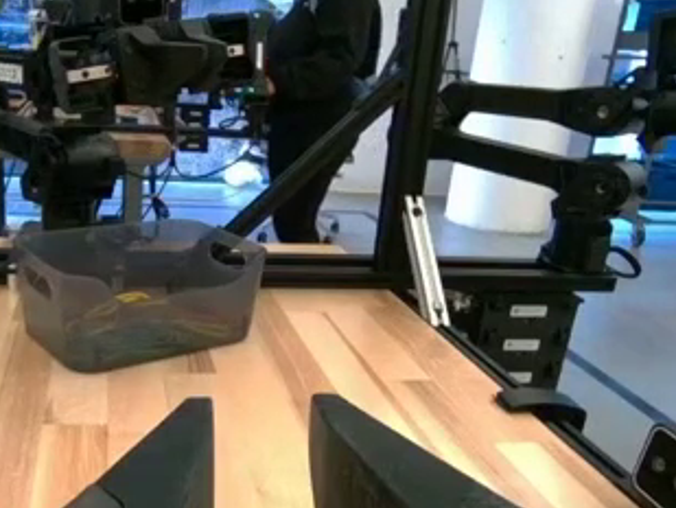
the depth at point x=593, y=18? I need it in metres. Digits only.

3.800

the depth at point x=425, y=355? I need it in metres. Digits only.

0.658

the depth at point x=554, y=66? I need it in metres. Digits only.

3.773

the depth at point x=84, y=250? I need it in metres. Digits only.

0.604

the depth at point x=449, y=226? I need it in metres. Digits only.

4.056

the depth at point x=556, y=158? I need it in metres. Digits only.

0.908

